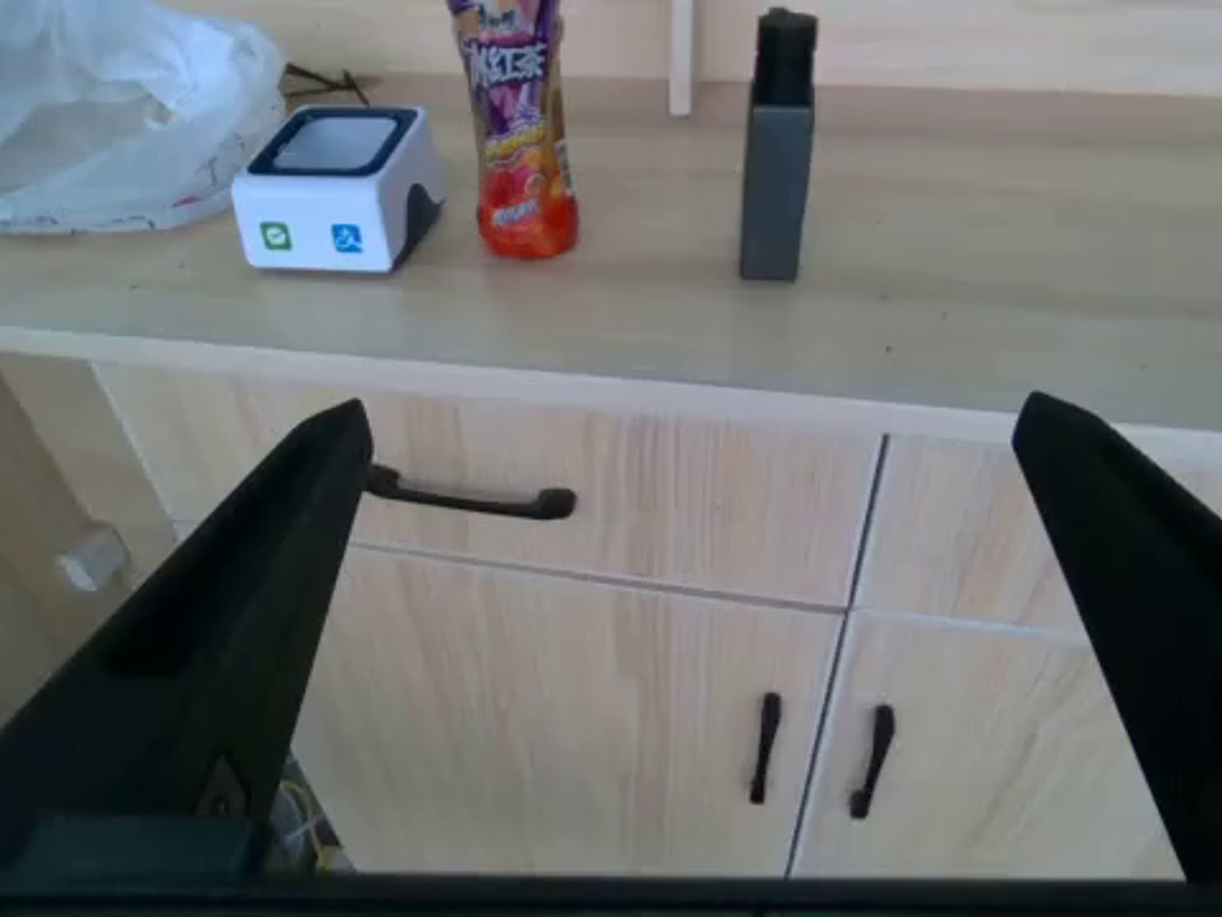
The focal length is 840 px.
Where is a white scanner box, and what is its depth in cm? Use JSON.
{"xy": [339, 189], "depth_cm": 47.7}
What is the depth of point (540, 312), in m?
0.472
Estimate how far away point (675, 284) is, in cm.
48.8
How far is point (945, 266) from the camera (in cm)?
48.9
